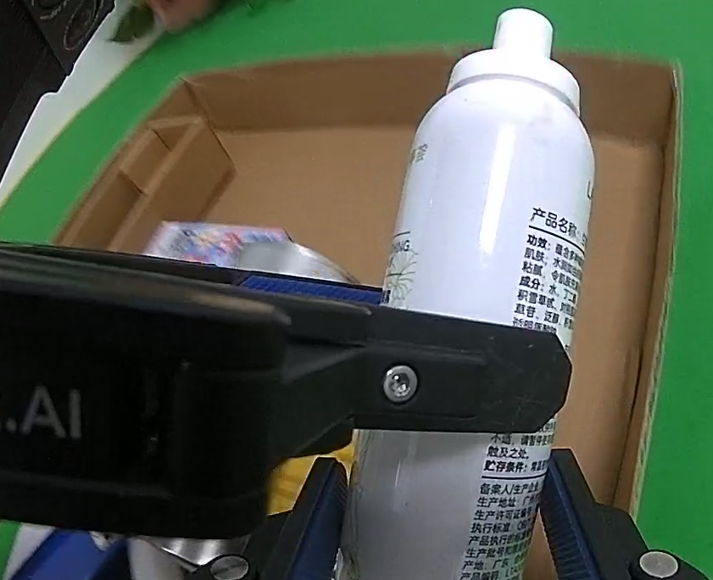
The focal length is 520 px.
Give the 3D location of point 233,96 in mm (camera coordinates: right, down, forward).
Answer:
(-125, -189, 480)

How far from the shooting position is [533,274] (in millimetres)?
102

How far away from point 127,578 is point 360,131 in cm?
39.8

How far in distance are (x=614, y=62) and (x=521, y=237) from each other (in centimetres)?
27.4

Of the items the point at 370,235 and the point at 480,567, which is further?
the point at 370,235

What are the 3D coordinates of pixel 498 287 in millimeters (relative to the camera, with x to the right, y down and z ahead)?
(28, -1, 101)

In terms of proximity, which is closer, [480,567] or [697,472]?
[480,567]

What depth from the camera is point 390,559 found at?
9.9cm

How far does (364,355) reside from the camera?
7.1cm

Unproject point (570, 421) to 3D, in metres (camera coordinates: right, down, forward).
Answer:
(0.112, 0.069, 0.252)

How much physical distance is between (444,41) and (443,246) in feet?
1.643

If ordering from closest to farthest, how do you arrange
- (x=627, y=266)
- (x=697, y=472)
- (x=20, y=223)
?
(x=697, y=472), (x=627, y=266), (x=20, y=223)

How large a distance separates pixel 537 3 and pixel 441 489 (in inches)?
23.62

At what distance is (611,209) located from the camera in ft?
1.025

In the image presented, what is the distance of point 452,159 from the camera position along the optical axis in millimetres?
108

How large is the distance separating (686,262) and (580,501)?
260mm

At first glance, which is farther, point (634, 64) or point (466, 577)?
point (634, 64)

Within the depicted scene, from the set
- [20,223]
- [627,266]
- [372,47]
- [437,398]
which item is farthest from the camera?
[20,223]

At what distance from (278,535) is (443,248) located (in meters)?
0.065

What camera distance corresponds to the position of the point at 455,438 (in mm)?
96

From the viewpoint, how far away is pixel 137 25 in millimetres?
920

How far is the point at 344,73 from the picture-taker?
15.91 inches

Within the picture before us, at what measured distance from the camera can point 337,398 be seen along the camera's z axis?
69 mm
